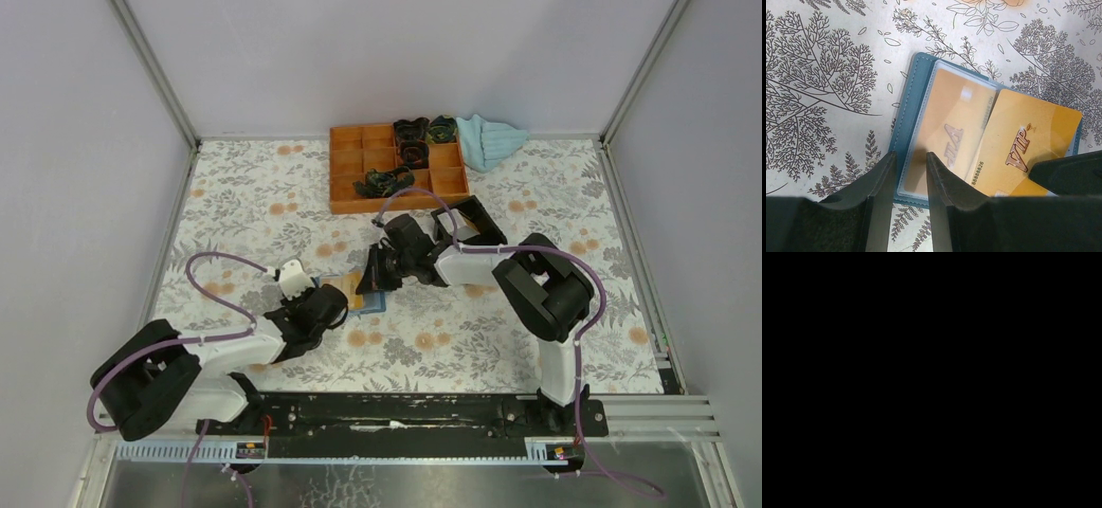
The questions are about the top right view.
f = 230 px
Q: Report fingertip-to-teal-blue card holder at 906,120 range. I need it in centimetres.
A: 2.4
